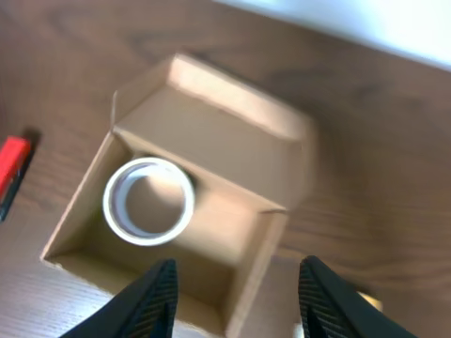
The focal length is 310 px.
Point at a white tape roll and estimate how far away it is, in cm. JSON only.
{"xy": [145, 167], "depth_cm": 33.5}
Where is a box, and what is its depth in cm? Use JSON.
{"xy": [194, 118], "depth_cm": 36.8}
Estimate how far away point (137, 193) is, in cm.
38.8
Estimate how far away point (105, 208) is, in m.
0.302
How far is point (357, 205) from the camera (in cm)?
42.8
